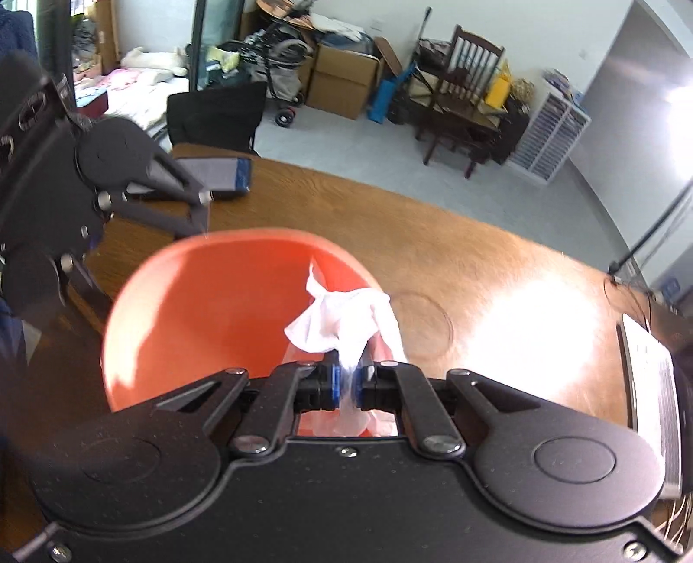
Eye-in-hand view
Question: whether the surface at x=409, y=167 is farther from the viewer than the surface at x=538, y=189
Reply YES or NO.
Answer: NO

Question: Does the photo show a tissue? Reply YES or NO.
Answer: YES

